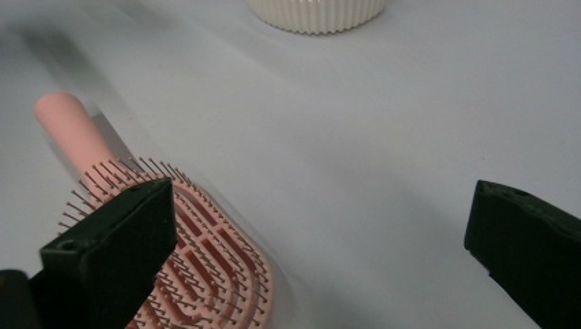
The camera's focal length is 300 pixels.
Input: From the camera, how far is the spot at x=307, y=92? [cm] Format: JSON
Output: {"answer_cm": 22.4}
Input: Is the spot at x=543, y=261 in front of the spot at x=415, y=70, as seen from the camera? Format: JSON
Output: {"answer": true}
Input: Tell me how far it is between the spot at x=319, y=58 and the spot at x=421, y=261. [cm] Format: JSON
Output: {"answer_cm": 17.3}
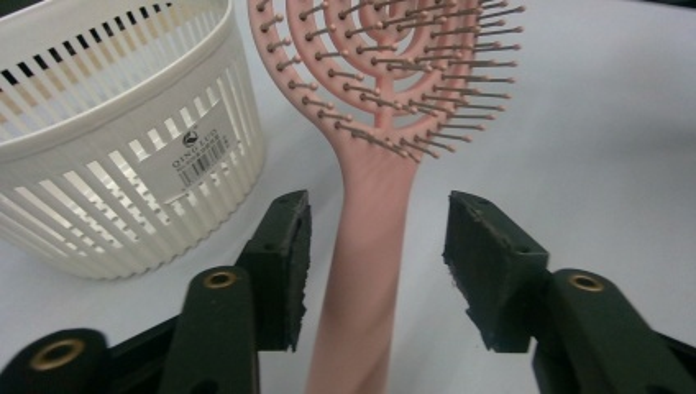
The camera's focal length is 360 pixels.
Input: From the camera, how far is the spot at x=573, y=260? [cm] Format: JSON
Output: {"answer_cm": 18.7}
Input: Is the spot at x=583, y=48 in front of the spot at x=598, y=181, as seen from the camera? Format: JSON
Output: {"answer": false}
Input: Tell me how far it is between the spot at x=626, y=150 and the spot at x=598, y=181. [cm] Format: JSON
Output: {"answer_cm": 3.9}
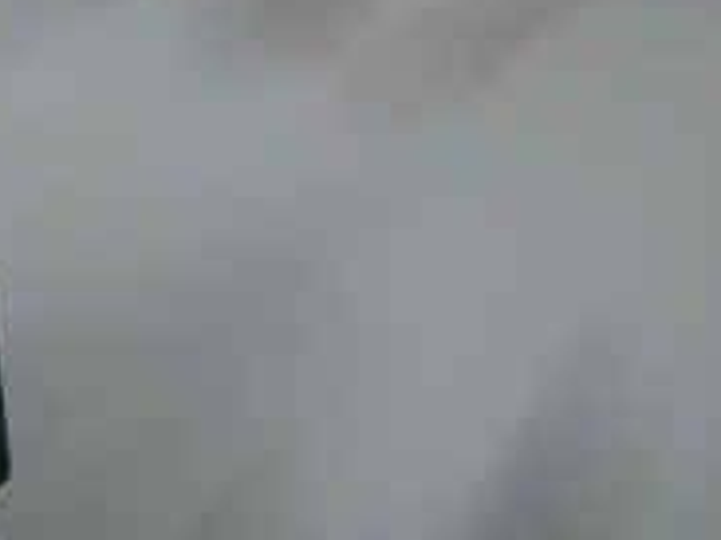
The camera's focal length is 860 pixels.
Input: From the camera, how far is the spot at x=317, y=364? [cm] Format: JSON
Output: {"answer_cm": 14.8}
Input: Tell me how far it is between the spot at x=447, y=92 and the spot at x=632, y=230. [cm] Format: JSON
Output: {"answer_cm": 5.2}
